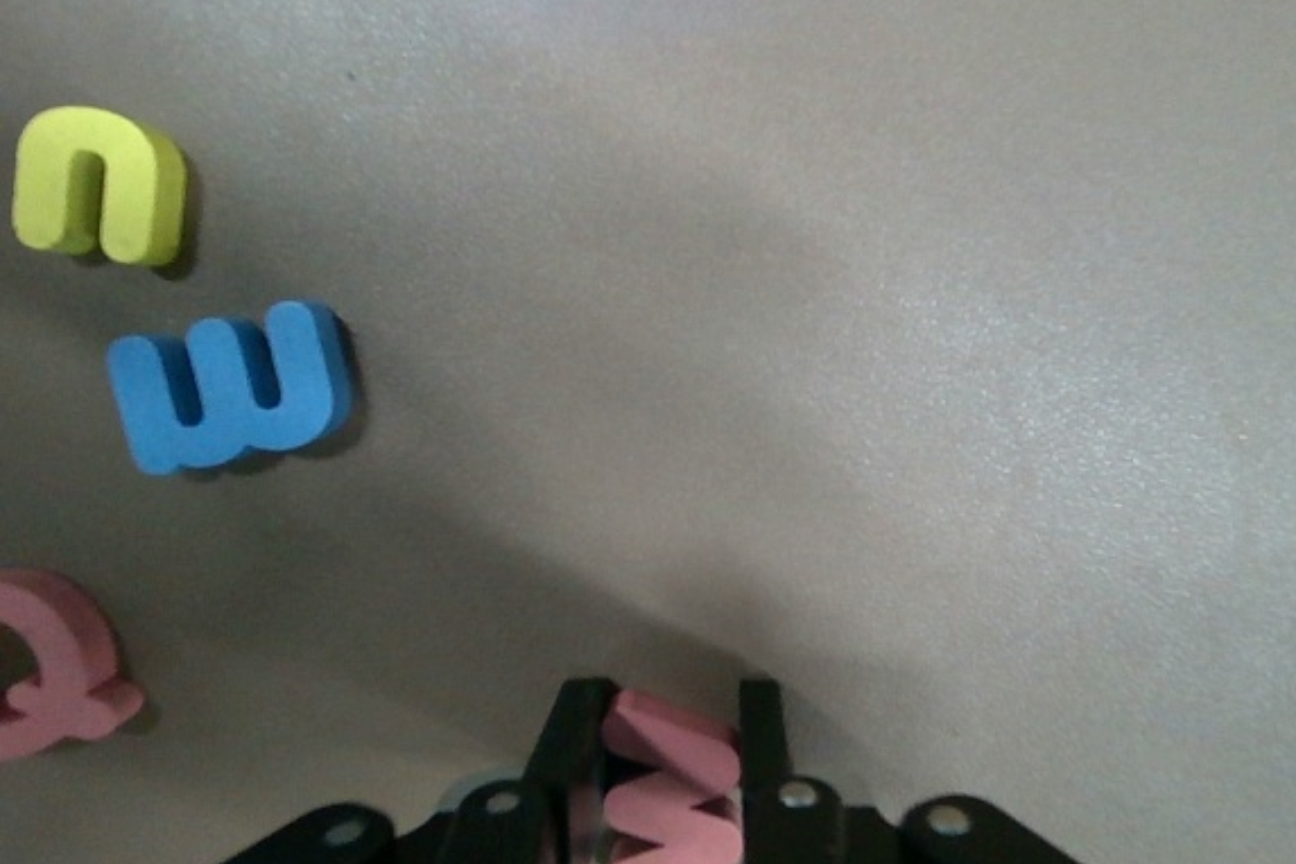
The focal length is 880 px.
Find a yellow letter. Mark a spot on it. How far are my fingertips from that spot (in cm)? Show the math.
Where the fingertips would meet: at (671, 722), depth ≈ 16.4 cm
Yellow letter: at (102, 188), depth ≈ 14.9 cm
Ahead = object depth − fingertip depth = 14.9 − 16.4 = -1.5 cm
Right of the fingertips ≈ -9.7 cm
Down from the fingertips ≈ -9.7 cm
Straight-line distance = √(ahead² + right² + down²) = √((-1.5)² + (-9.7)² + (-9.7)²) = 13.8 cm
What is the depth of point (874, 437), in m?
0.152
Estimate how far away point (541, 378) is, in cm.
15.2
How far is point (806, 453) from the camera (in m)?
0.152
